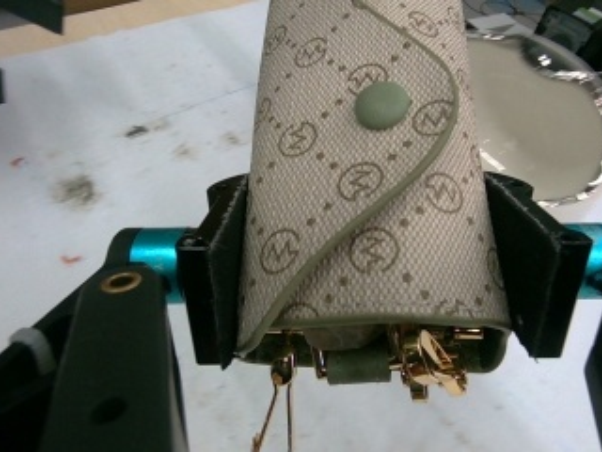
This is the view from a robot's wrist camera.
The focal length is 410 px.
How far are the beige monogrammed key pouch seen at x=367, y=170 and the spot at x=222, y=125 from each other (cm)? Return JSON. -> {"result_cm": 26.2}
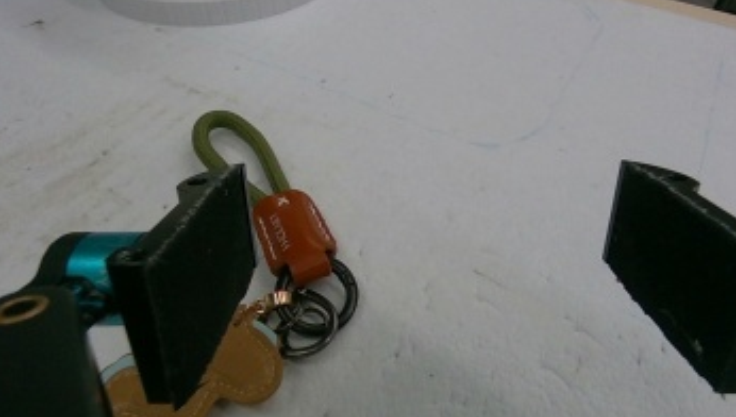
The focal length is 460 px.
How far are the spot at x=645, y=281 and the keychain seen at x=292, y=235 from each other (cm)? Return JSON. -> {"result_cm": 10.9}
